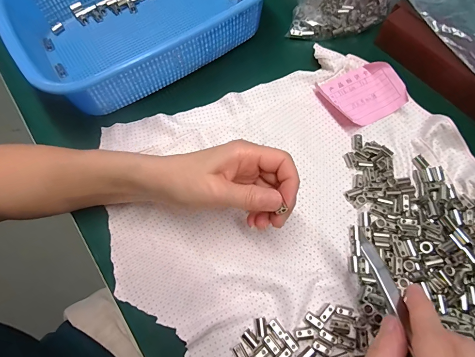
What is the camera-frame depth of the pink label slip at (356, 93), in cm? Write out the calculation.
Edge pixels: (333, 107), (401, 80)
Real size across the view ≈ 8.1 cm
Size in the image = √((401 - 333)² + (107 - 80)²) = 73 px
Focal length ≈ 300 px
Distance = focal length · real size / size in the image = 300 · 8.1 / 73 = 33.3 cm
